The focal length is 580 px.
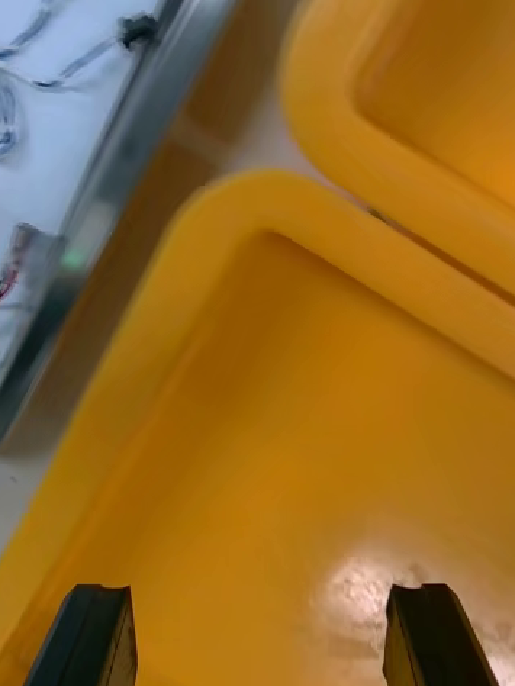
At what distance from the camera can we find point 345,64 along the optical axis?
0.406 ft

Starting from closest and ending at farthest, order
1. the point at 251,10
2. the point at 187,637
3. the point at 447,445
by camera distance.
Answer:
the point at 251,10 → the point at 447,445 → the point at 187,637

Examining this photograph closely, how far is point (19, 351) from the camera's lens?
20.1 cm

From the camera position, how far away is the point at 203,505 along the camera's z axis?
0.248 meters

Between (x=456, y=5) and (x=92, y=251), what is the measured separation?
138mm

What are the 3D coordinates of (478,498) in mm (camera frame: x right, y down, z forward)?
(89, 62, 231)

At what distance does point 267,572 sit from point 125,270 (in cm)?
14.5

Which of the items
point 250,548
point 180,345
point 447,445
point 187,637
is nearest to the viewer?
point 180,345

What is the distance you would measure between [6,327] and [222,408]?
0.093 m

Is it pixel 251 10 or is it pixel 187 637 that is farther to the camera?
pixel 187 637

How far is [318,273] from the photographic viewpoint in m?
0.208

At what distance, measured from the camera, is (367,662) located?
26.7 centimetres

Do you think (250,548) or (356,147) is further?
(250,548)

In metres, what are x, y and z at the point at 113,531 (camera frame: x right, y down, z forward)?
(-0.064, 0.084, 0.259)

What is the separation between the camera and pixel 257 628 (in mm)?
268

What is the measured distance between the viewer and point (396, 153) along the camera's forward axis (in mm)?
129

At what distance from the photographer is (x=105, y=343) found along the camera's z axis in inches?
9.12

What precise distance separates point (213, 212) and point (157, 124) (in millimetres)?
48

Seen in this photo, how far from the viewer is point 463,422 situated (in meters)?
0.220

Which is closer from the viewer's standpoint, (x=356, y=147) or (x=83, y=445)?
(x=356, y=147)

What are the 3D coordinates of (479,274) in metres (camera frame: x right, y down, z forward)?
(0.054, -0.017, 0.138)

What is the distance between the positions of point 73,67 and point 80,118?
0.054ft

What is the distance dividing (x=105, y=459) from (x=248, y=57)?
0.138m
